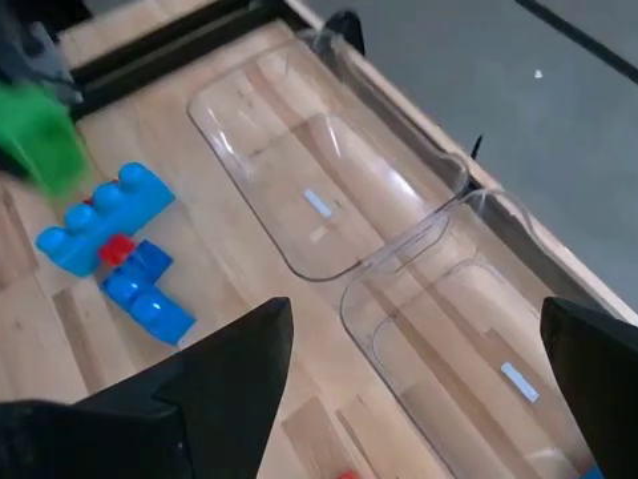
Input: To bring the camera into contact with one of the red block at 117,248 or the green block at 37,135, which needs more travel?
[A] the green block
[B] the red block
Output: B
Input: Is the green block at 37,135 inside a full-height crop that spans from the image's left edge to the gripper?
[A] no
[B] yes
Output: B
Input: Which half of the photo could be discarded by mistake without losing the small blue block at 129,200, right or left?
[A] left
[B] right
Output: B
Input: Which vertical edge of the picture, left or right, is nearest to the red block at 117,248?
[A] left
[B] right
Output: A
